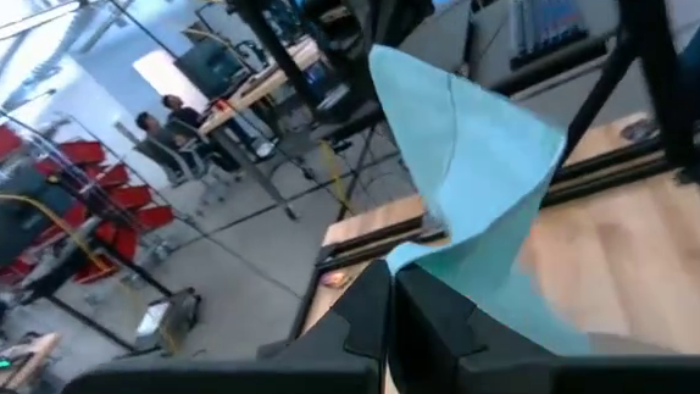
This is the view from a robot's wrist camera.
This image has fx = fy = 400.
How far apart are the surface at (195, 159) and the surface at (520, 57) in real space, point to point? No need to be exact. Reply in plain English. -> I'd say 382 cm.
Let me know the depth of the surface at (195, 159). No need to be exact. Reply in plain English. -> The depth is 415 cm.
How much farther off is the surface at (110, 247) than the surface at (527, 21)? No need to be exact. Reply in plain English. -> 220 cm more distance.
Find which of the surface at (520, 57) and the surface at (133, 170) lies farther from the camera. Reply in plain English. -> The surface at (133, 170) is farther.
